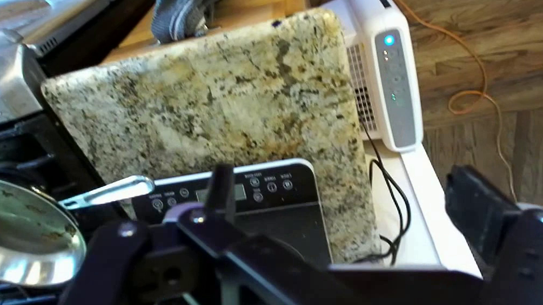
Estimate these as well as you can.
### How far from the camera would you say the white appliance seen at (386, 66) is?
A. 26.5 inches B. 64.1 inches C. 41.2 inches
C. 41.2 inches

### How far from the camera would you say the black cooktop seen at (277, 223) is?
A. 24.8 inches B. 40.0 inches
A. 24.8 inches

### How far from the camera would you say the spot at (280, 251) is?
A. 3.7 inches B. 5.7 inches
A. 3.7 inches

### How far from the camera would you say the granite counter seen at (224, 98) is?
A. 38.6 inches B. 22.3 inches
B. 22.3 inches

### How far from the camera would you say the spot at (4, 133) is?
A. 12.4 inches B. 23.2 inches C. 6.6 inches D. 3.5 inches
B. 23.2 inches

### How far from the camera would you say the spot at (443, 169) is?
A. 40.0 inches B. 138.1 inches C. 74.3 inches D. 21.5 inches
C. 74.3 inches

